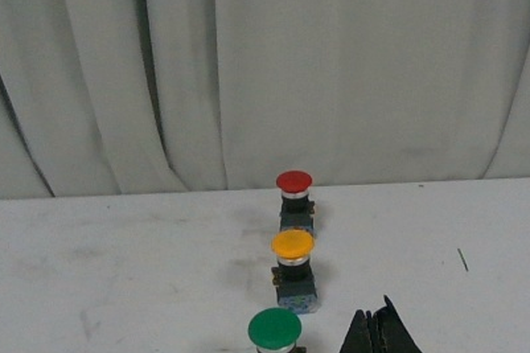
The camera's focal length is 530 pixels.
measured distance the green button at (274, 328) to the red-capped button at (295, 181)	8.2 in
the green button at (274, 328) width, estimated	1.4 in
